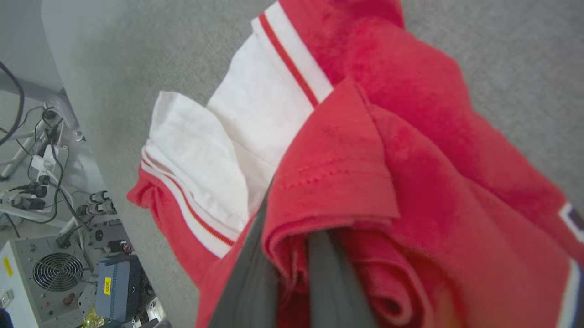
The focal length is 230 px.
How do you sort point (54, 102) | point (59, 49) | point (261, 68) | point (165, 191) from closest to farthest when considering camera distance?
point (261, 68) → point (165, 191) → point (59, 49) → point (54, 102)

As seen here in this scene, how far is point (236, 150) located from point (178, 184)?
0.149ft

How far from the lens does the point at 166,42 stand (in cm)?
17.0

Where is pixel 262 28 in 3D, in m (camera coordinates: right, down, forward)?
(-0.015, -0.070, 0.117)

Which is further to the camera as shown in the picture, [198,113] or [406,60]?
[198,113]

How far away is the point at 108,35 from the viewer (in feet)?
0.66

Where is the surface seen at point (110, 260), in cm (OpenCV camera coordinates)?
(-35.4, 19.7, 42.5)

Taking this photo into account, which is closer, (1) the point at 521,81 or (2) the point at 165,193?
(1) the point at 521,81

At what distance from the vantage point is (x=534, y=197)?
3.31 inches

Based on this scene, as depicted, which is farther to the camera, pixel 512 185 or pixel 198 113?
pixel 198 113

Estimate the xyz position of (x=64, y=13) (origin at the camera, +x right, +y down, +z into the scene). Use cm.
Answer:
(-26.5, -17.3, 24.4)

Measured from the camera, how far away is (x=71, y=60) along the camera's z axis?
224 millimetres

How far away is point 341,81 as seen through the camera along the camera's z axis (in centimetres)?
10.8

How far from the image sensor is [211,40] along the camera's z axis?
15.4cm

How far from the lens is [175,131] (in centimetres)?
12.7

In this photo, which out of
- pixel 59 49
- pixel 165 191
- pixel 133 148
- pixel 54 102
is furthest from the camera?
pixel 54 102

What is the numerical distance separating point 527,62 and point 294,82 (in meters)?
0.11

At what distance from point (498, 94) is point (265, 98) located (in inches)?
4.27

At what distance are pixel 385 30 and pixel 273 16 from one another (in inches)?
2.22

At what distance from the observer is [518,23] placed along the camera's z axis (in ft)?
0.32

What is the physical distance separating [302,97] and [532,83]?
10.3 cm

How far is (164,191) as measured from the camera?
0.465 ft

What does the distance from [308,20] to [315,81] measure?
0.098ft
